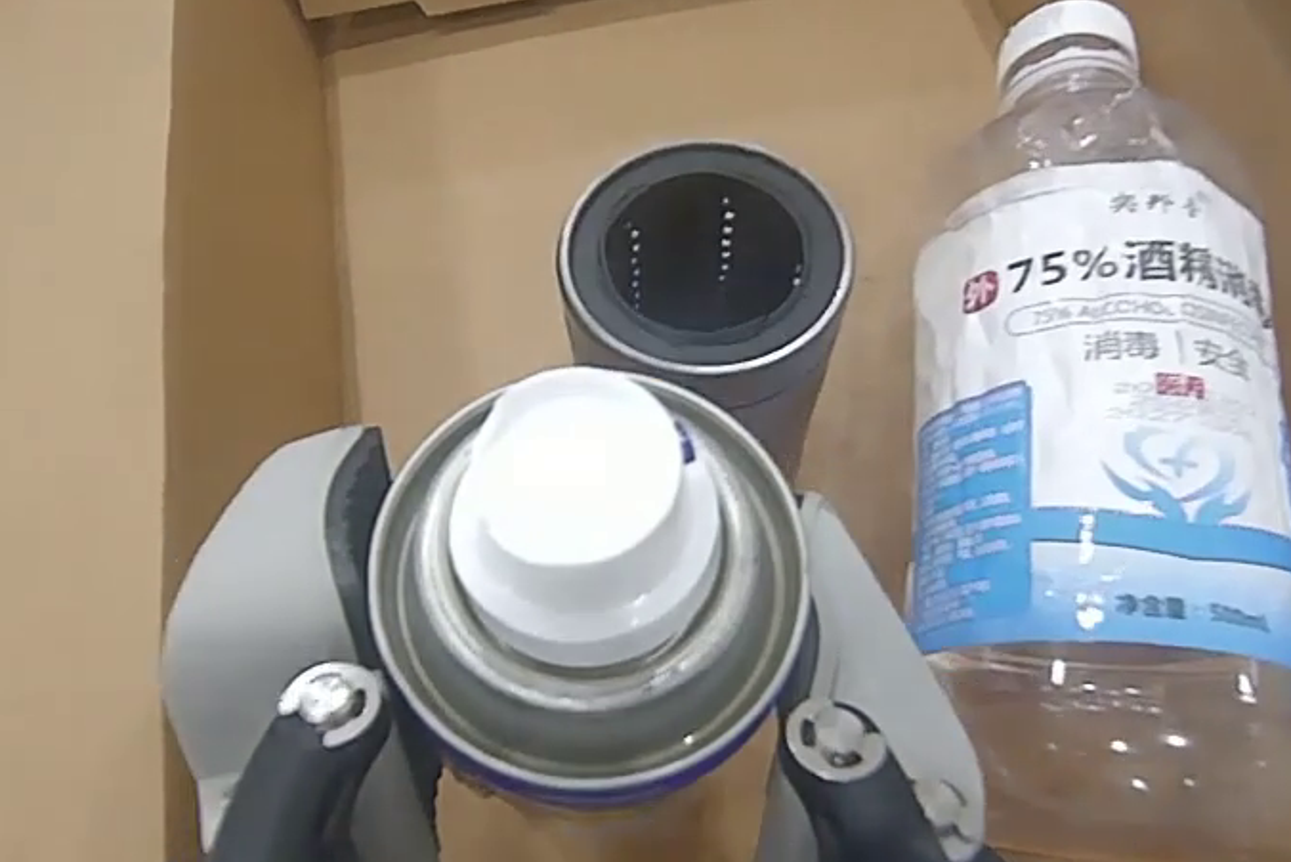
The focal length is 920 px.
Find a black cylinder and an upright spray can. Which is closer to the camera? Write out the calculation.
Black cylinder: at (701, 283), depth ≈ 17.1 cm
Upright spray can: at (570, 505), depth ≈ 8.7 cm
Comparison: 8.7 < 17.1
Closer: upright spray can
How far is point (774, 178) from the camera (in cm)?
16.2
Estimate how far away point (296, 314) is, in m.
0.217
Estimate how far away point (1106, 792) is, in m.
0.133
